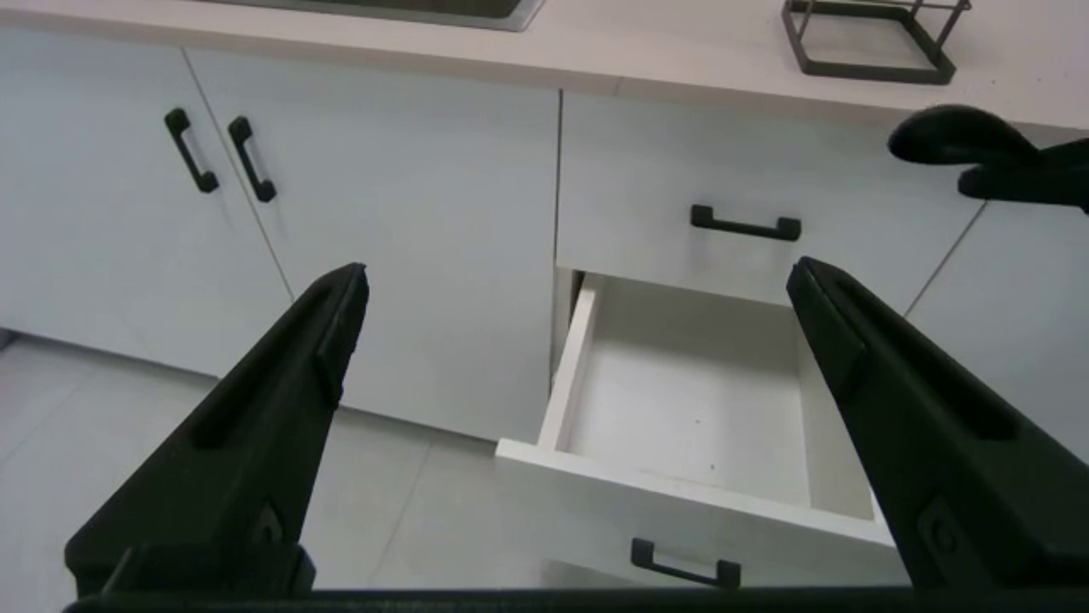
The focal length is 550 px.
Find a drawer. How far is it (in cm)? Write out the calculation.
Location: (659, 159)
Edge pixels: (559, 184), (962, 231)
Apparent span = √((962 − 559)² + (231 − 184)²) = 406 px
Real span ≈ 36.9 cm
Depth = focal length × real span / apparent span = 550 × 36.9 / 406 = 50.0 cm
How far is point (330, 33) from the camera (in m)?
0.502
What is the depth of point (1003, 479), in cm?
7.1
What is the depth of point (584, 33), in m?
0.513
